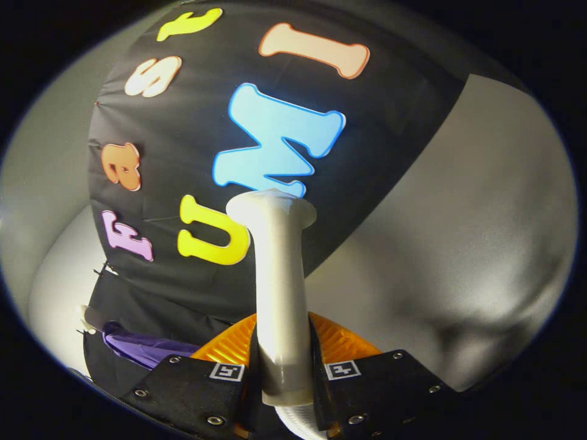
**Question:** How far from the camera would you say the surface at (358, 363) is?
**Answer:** ~6.1 cm

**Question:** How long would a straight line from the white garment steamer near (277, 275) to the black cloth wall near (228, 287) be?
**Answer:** ~84.9 cm

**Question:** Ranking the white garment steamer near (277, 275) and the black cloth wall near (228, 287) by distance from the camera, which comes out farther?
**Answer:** the black cloth wall

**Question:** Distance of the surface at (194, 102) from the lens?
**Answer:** ~41.8 cm

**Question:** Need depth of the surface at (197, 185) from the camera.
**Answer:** ~59.8 cm

